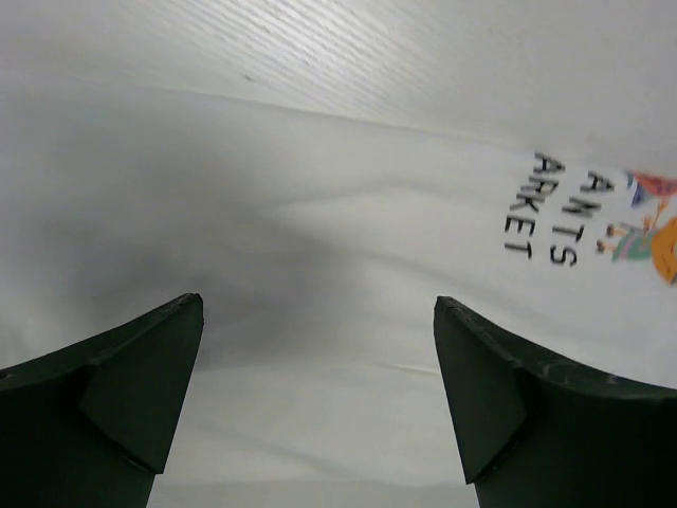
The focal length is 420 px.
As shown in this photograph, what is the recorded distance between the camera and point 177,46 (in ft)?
0.53

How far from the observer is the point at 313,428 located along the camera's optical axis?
0.27m

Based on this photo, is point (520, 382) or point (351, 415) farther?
point (351, 415)

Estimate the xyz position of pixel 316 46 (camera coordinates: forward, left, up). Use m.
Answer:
(0.176, 0.006, 0.090)

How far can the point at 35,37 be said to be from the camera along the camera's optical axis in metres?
0.15

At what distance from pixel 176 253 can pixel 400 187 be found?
0.11 metres

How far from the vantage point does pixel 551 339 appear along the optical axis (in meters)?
0.29

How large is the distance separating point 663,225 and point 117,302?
33.2 cm

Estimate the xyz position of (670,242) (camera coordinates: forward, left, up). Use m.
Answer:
(0.277, -0.229, 0.010)

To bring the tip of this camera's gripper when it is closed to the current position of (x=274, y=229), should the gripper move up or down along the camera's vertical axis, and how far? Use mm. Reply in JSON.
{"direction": "up", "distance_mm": 31}

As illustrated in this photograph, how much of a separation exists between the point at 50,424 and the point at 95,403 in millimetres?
13

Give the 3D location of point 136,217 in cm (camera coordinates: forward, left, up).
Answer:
(18.5, 8.7, 1.8)

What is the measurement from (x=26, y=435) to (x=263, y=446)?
0.21m

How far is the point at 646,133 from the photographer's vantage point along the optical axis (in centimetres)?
23.7

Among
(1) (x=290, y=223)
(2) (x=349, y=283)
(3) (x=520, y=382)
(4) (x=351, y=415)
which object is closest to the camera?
(3) (x=520, y=382)

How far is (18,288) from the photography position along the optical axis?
7.26 inches

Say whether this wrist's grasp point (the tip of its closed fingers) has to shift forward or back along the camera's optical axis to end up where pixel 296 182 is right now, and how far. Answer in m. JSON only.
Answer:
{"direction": "forward", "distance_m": 0.047}

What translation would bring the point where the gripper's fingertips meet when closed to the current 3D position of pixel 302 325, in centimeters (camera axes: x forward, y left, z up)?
(8.0, 1.0, -2.0)

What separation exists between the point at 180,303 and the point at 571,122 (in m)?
0.22

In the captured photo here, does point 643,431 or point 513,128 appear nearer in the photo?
point 643,431

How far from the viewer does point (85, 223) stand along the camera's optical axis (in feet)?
0.59

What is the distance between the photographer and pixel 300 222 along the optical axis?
0.674 feet

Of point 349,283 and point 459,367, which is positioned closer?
point 459,367

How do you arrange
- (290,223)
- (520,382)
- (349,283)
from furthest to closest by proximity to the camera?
1. (349,283)
2. (290,223)
3. (520,382)

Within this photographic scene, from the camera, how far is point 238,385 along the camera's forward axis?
9.30 inches

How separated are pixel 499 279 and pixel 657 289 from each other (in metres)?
0.14

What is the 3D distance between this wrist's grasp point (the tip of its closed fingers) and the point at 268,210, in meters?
0.07
